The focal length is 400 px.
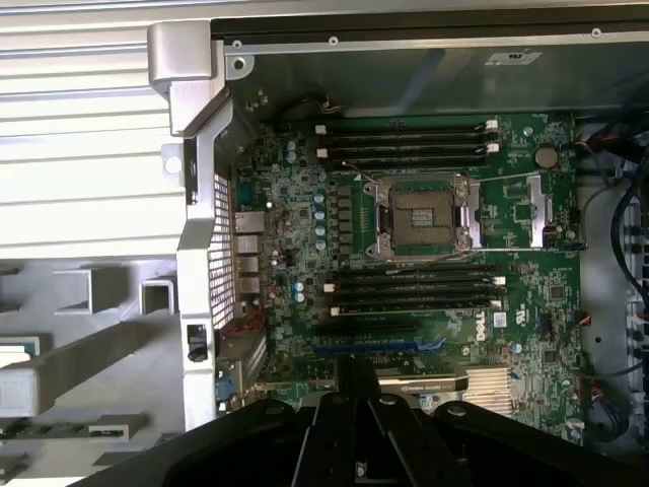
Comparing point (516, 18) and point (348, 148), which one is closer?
point (516, 18)

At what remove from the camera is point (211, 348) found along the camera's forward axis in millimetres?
210

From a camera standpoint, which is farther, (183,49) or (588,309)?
(588,309)

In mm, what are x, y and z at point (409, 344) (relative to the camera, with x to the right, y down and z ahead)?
(77, 87, 358)

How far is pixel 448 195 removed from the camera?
358 millimetres

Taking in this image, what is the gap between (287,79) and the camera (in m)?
0.256

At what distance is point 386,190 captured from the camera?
35.5 cm

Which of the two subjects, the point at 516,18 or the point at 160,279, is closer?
the point at 516,18

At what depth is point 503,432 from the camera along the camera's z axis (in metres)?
0.091

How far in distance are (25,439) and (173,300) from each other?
18.1 cm

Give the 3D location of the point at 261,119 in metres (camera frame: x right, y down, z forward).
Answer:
(-0.055, -0.112, 0.347)

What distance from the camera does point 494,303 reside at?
34.3 centimetres

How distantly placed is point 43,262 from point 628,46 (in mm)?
473

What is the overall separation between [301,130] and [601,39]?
0.738 ft

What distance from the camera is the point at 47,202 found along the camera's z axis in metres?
0.372

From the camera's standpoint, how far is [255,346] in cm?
30.4

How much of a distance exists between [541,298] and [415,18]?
27.4 centimetres

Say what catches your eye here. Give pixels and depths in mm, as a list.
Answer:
- green motherboard (305, 255): 363 mm
- dark square socket (425, 215): 358 mm
